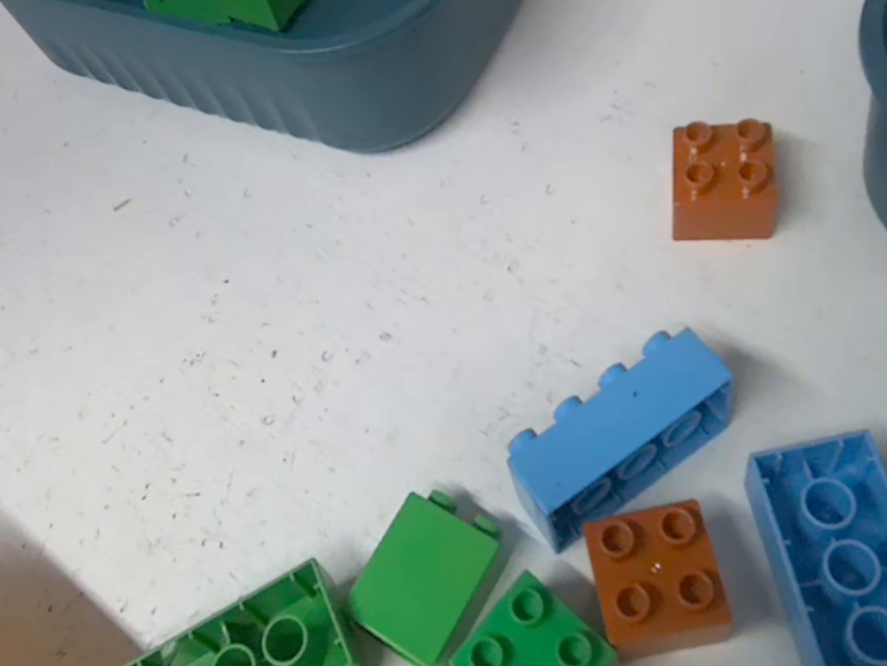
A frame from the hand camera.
**Suppose someone mistakenly exchanged the positions of the brown studded square at pixel <663, 579> and the green tipped brick at pixel <423, 579>. Would the brown studded square at pixel <663, 579> end up on the left or right of the green tipped brick at pixel <423, 579> from this camera's view?**
Left

**Sweeping sideways from the photo's centre, which direction gets you to the edge without ever passing the brown studded square at pixel <663, 579>, right or left?**
Left

